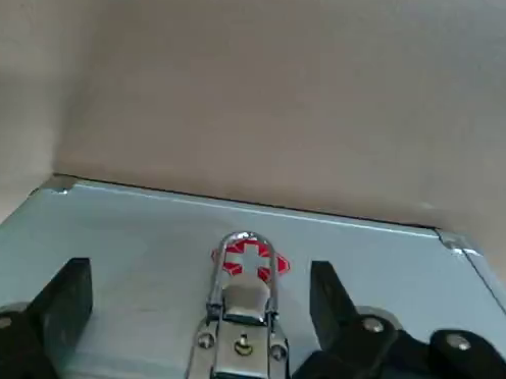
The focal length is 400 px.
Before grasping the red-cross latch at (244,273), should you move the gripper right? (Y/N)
Y.
